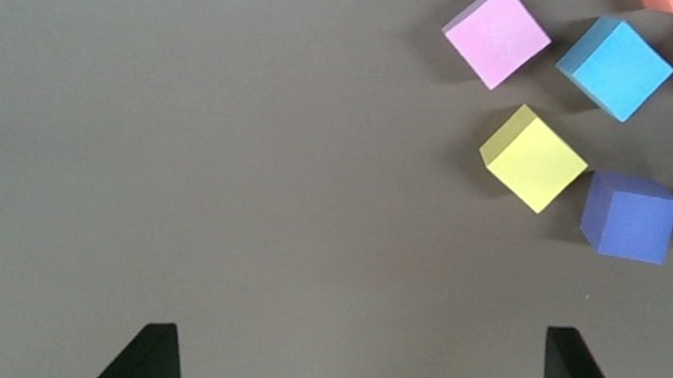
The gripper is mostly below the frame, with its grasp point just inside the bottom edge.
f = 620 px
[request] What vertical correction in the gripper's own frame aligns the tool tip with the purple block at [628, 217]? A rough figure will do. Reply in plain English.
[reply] The up/down move of the end effector in its own frame that lines it up with the purple block at [628, 217] is 0.05 m down.
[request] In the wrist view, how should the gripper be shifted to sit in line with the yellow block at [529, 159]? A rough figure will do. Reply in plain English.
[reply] Move 0.12 m to the right and 0.00 m up.
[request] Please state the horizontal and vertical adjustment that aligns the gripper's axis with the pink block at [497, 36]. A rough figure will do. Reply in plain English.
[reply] The in-plane displacement from the gripper axis to the pink block at [497, 36] amounts to 0.09 m to the right and 0.11 m up.
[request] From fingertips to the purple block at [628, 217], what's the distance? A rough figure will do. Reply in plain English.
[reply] It measures 0.43 m.
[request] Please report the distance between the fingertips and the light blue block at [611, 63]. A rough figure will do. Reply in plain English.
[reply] Close to 0.41 m.
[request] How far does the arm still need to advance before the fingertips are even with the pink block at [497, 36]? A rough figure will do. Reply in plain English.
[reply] About 0.35 m along the axis.
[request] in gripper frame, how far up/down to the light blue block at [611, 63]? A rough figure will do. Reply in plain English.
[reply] The up/down offset of the light blue block at [611, 63] from the tool axis, in the gripper frame, is 0.08 m up.
